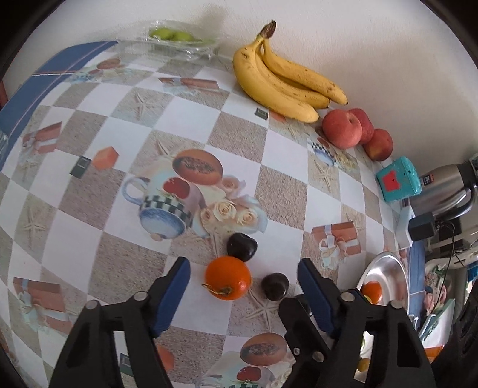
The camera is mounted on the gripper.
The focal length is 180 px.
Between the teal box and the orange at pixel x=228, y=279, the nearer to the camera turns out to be the orange.
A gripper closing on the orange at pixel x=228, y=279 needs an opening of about 36 mm.
